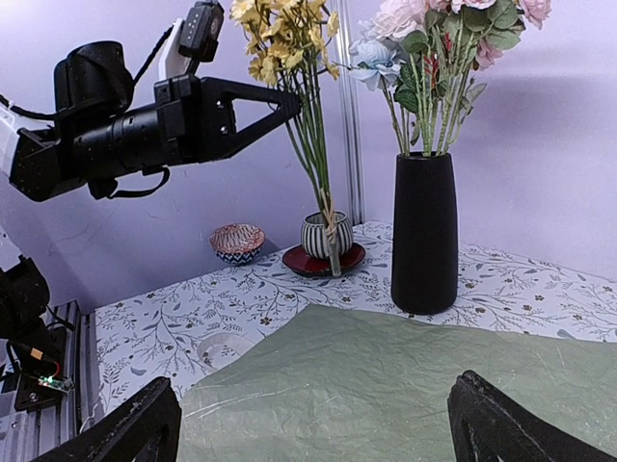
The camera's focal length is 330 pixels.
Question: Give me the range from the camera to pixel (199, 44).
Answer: Close to 22.6cm.

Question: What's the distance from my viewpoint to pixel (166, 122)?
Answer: It's about 20.8cm away.

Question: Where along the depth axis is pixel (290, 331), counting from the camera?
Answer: 41.5cm from the camera.

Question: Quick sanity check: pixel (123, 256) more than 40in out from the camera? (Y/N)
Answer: N.

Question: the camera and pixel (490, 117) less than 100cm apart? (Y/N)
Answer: Y.

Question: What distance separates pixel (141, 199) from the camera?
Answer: Estimated at 59.0cm.

